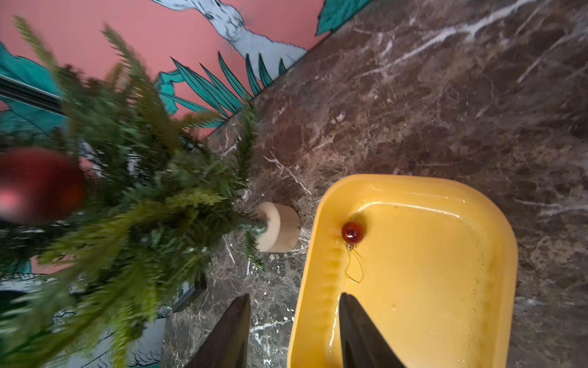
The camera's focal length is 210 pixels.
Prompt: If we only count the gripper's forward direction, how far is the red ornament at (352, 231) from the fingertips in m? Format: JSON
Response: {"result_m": 0.145}

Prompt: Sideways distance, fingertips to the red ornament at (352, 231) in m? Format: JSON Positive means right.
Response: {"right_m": 0.075}

